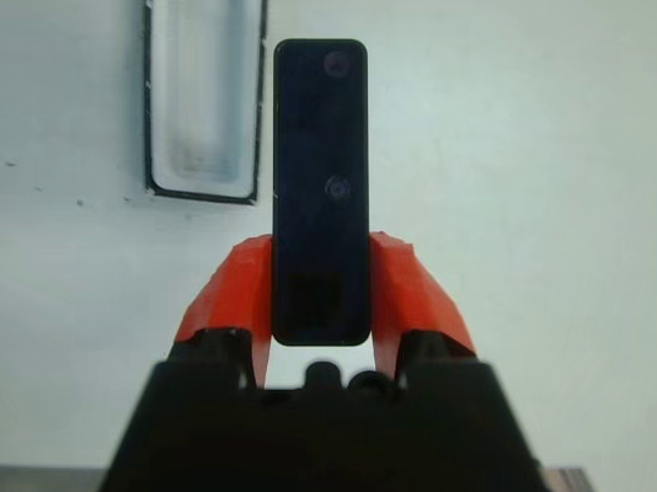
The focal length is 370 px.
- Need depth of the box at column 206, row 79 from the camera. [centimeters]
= 17.5
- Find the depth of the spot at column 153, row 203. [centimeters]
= 17.9
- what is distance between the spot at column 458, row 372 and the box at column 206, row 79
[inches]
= 6.7
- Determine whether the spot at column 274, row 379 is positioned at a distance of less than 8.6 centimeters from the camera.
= no
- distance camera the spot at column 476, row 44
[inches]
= 8.3
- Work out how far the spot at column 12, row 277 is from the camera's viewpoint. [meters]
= 0.166
